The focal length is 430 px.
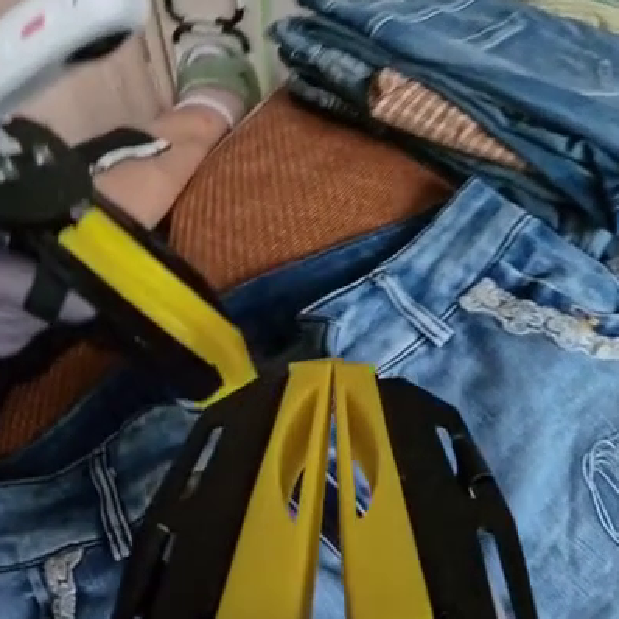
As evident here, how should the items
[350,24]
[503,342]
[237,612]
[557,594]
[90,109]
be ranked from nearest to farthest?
[237,612] < [557,594] < [503,342] < [350,24] < [90,109]

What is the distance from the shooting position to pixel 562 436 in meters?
0.249

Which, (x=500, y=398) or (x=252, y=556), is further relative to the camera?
(x=500, y=398)

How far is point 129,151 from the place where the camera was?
0.427 m

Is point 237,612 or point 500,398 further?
point 500,398

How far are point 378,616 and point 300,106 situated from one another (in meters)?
0.563

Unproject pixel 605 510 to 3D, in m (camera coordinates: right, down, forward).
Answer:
(0.193, 0.127, 0.220)

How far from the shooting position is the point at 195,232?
42.0 cm

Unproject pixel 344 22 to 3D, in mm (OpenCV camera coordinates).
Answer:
(31, -309, 417)

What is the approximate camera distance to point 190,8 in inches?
56.02

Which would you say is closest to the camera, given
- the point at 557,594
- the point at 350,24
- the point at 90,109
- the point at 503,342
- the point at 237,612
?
the point at 237,612

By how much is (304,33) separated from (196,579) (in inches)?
20.93

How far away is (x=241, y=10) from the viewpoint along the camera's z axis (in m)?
1.349

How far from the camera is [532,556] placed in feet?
0.700

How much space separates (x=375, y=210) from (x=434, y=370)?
0.183m

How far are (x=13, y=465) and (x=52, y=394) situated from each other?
0.227 feet

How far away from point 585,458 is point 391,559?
252 mm

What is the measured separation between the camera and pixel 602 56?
0.424 meters

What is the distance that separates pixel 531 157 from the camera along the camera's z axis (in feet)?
1.115

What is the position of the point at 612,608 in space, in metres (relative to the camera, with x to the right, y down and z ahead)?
(0.189, 0.182, 0.186)

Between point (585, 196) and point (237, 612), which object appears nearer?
point (237, 612)

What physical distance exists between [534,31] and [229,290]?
0.498m

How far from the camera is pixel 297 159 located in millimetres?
462
